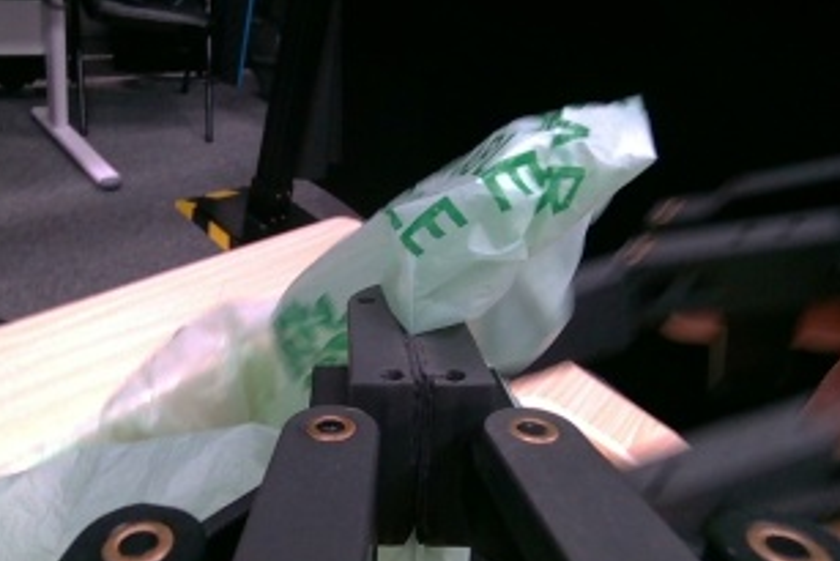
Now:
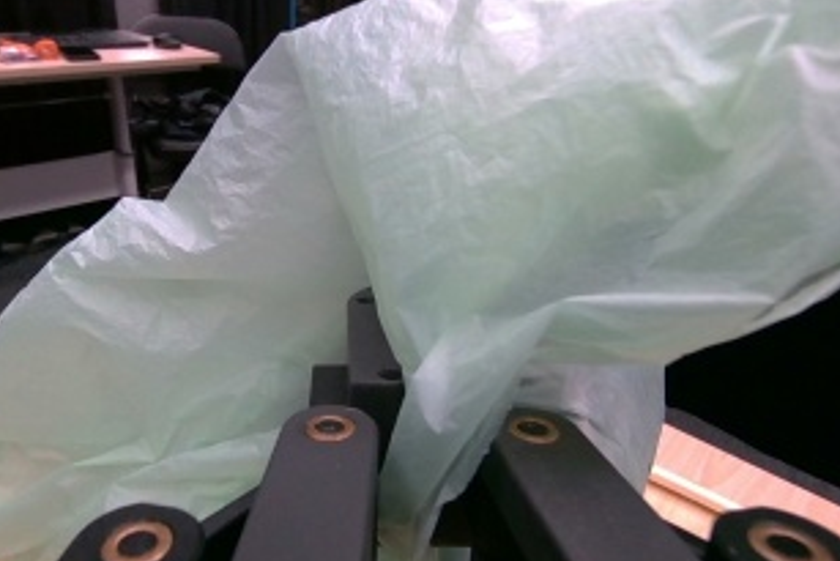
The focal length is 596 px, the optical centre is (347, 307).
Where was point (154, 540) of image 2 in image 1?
on the gripper
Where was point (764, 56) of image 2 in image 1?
out of view
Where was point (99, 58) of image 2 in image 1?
out of view
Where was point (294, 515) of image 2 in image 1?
on the gripper
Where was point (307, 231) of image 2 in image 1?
out of view
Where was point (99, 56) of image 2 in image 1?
out of view
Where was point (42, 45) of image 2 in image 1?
out of view
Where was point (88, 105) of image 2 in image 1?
out of view
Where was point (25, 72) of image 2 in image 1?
out of view
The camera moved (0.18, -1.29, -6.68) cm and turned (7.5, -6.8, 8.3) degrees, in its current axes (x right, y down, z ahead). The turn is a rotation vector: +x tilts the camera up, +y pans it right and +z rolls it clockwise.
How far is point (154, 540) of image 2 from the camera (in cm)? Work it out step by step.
Same point in image 1: it moves with the camera, so can't triangulate
Depth by eye ≈ 5.9 cm
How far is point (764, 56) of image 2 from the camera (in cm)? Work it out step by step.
Same point in image 1: out of view, so can't triangulate
Depth by eye ≈ 7.3 cm
